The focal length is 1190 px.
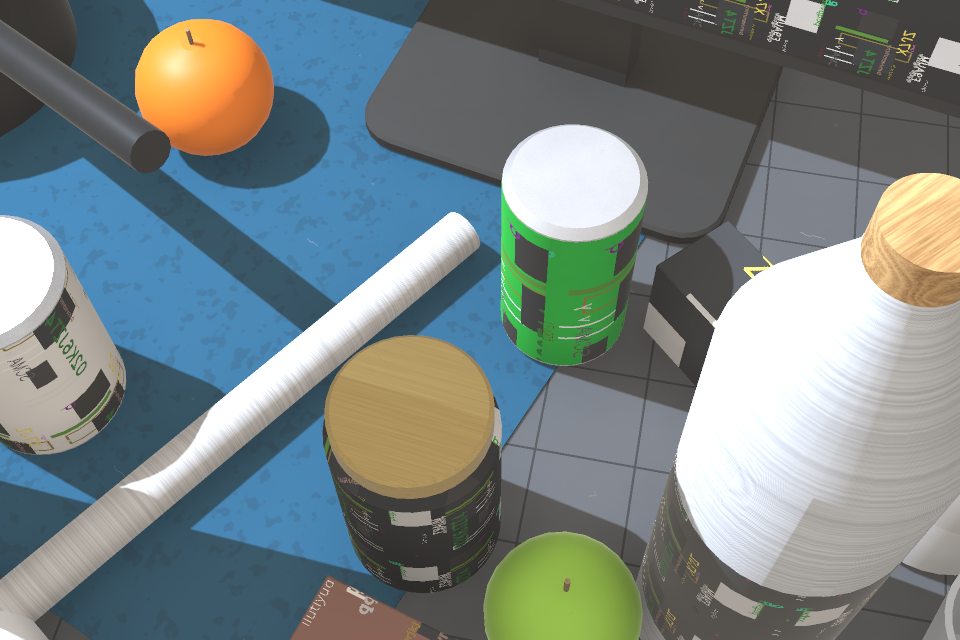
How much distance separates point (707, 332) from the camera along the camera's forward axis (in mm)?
575

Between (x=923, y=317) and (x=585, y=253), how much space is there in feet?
0.79

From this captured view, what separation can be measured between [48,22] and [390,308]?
0.28m

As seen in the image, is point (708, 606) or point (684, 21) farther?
point (684, 21)

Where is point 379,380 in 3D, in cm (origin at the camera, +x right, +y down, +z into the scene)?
(-4.0, 2.4, 47.9)

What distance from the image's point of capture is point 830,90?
72.1 centimetres

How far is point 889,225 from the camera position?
0.29m

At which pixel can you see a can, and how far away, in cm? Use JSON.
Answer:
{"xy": [569, 241], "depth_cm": 52.3}

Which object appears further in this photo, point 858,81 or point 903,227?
point 858,81

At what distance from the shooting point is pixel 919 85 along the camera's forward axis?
60.6 centimetres

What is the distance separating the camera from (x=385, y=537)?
50.0 cm

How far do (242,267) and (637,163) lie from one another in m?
0.24

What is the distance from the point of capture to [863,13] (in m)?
0.58

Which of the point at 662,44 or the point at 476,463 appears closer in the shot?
the point at 476,463

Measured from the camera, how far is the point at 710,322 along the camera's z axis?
1.862ft

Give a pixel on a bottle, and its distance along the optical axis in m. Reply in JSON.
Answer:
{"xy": [816, 433], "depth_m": 0.330}

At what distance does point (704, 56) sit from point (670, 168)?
0.09 m

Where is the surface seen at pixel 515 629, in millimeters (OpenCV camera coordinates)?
(15, 130, 500)

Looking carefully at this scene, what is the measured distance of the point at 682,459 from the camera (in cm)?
41.3
